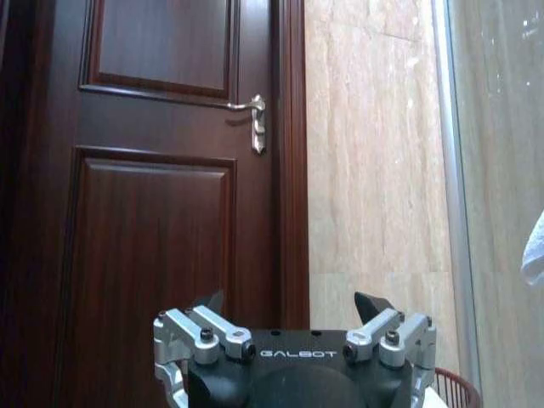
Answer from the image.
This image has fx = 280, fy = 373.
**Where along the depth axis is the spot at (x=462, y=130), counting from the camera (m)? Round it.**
Roughly 0.93 m

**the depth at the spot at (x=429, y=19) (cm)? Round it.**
Roughly 103 cm

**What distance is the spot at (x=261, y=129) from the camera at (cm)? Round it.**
Roughly 92 cm

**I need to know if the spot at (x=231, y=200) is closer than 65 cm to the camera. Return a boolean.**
False

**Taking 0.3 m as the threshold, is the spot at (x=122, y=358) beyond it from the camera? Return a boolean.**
True

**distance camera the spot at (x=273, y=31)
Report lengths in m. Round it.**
Roughly 0.97 m

